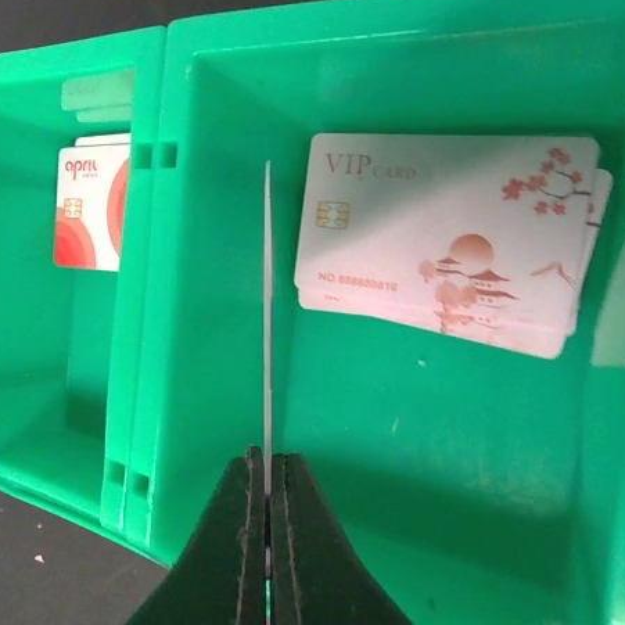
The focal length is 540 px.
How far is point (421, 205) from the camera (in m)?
0.168
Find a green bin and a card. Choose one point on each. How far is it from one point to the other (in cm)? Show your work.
Green bin: at (507, 487), depth: about 17.2 cm
Card: at (92, 187), depth: about 23.8 cm
Offset in the image plane: about 18.7 cm
Depth offset = 23.8 - 17.2 = 6.6 cm
Straight-line distance = sqrt(offset in the image plane^2 + depth offset^2) = sqrt(18.7^2 + 6.6^2) = 19.8 cm
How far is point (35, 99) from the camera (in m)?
0.192
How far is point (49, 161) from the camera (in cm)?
24.5
